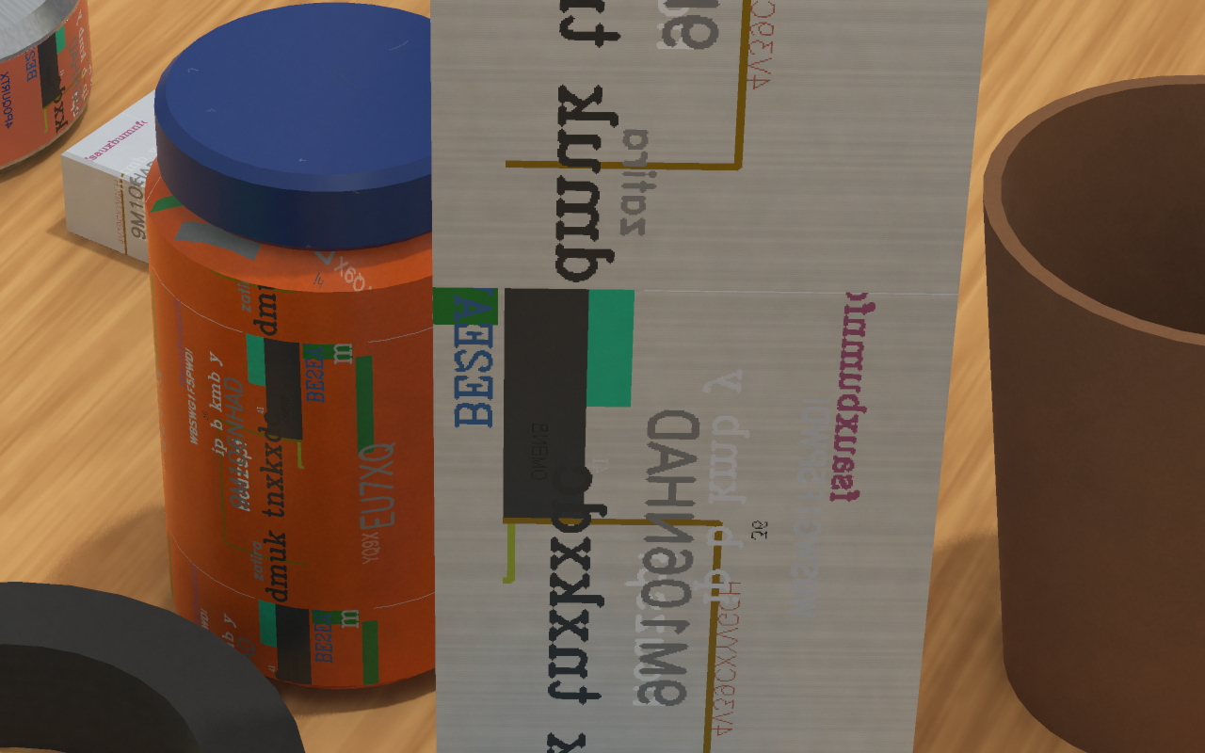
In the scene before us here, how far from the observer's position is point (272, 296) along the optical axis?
57.5 cm

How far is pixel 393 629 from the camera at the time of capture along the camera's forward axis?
2.029 feet

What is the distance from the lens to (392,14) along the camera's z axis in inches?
23.89

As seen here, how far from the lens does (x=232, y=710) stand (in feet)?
1.940

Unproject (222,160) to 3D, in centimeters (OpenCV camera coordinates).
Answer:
(-6.2, -3.5, 56.9)

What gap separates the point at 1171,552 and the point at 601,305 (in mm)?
156

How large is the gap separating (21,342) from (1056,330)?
0.245 m

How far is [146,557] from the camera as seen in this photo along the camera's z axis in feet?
2.170

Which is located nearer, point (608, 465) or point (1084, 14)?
point (608, 465)

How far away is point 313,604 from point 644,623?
12.9cm

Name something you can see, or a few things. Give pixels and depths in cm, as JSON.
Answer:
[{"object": "jar", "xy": [299, 339], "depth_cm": 57.9}]

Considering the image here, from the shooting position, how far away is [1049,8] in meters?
0.836

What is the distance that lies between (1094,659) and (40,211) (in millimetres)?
269

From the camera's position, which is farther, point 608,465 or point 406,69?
point 406,69

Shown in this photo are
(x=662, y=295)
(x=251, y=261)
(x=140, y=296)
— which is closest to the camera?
(x=662, y=295)

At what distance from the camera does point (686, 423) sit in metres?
0.477

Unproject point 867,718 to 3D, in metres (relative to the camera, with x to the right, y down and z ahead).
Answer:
(0.039, 0.050, 0.509)

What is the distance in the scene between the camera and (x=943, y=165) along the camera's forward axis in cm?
45.2
